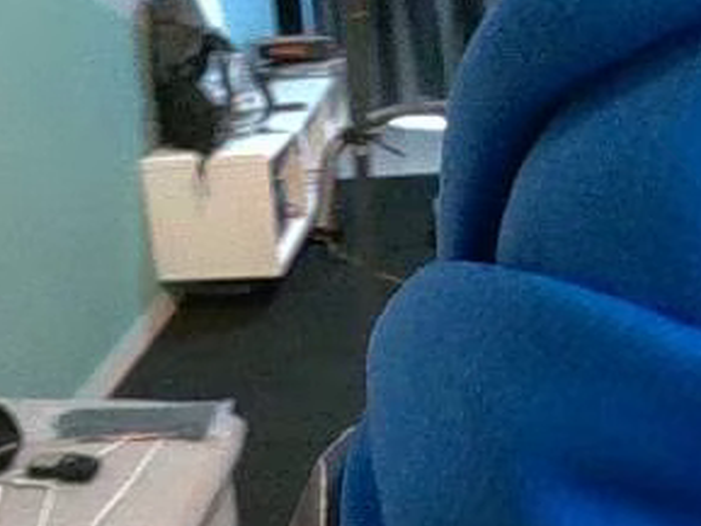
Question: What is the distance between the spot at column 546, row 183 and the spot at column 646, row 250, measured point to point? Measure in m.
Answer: ~0.009 m

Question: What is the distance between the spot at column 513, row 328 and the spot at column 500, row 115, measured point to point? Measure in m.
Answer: ~0.015 m

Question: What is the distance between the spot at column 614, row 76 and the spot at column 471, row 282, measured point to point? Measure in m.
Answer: ~0.016 m

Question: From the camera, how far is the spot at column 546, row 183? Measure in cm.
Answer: ~6.5 cm

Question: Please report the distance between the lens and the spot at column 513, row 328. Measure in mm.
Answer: ~62 mm

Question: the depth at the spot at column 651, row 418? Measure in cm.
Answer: ~5.8 cm

